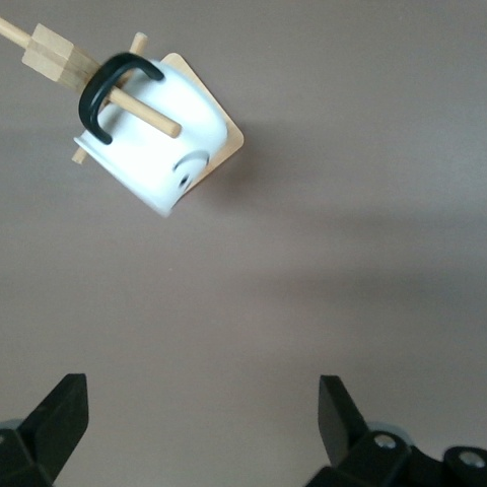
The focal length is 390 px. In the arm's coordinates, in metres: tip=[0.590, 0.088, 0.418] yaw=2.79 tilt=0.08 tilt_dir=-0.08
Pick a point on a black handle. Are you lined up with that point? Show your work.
Black handle: at (107, 76)
Going straight down, the gripper lands at: (244, 258)
Gap right in the picture ≈ -0.073 m
Gap up in the picture ≈ 0.162 m
Picture right, in the arm's axes = (cos(yaw), sin(yaw)) = (cos(2.79), sin(2.79)) = (-0.939, 0.344)
Picture up, in the arm's axes = (-sin(yaw), cos(yaw)) = (-0.344, -0.939)
Move = gap right * picture right + gap up * picture up = -0.073 * (-0.939, 0.344) + 0.162 * (-0.344, -0.939) = (0.013, -0.177) m
New position = tip + move = (0.590, 0.088) + (0.013, -0.177) = (0.603, -0.089) m
Distance to move = sqrt(0.013^2 + (-0.177)^2) = 0.177 m
Lined up (within 0.02 m)? 0.177 >= 0.02, so no
